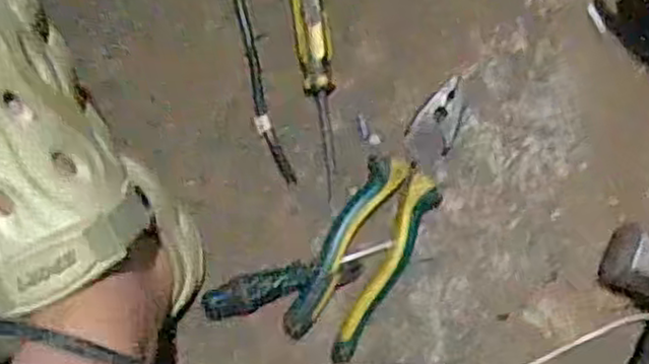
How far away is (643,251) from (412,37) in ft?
0.650

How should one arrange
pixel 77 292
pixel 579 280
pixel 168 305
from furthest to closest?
pixel 579 280
pixel 168 305
pixel 77 292

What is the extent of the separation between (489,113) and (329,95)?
10.7 centimetres

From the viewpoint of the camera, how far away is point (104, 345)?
0.336 m

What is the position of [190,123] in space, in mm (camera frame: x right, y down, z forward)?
(-90, -39, 489)

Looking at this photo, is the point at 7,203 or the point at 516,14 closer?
the point at 7,203

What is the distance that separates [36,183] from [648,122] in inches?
15.21

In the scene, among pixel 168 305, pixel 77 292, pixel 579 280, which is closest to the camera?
pixel 77 292

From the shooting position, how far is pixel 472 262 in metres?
0.486

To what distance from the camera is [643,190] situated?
490 mm

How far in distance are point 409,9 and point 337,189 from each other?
0.129 metres

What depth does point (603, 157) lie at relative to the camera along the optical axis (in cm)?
48.9

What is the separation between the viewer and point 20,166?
33.7 centimetres

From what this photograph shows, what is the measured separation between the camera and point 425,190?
1.523 ft

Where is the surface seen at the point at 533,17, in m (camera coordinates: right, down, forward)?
(0.140, -0.110, 0.490)

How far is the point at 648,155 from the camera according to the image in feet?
1.614

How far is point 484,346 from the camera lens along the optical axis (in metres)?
0.486

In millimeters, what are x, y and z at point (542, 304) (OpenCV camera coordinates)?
(143, 81, 483)

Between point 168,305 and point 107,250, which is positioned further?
point 168,305

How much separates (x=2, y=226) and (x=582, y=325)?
0.354 meters

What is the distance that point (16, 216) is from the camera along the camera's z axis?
337mm

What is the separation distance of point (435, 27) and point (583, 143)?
0.125 m

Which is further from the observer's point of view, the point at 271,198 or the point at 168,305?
the point at 271,198
